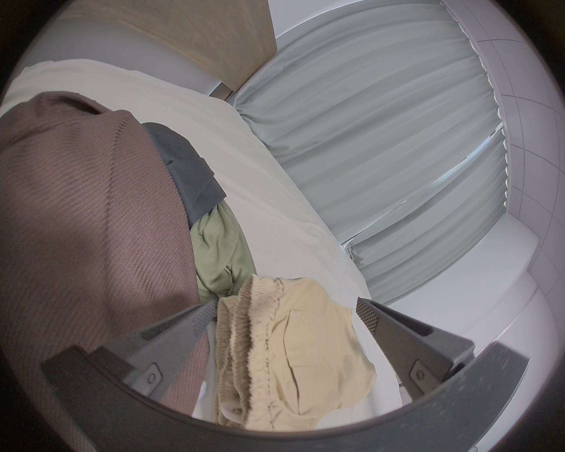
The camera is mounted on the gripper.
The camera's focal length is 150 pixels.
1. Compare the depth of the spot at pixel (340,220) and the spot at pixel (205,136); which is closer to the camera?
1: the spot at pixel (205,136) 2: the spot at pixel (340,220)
1
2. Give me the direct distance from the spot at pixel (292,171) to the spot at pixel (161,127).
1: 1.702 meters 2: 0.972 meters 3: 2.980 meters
2
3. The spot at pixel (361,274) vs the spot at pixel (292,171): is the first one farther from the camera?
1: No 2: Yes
2
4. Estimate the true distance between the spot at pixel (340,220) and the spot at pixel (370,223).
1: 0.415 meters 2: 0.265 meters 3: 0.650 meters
2
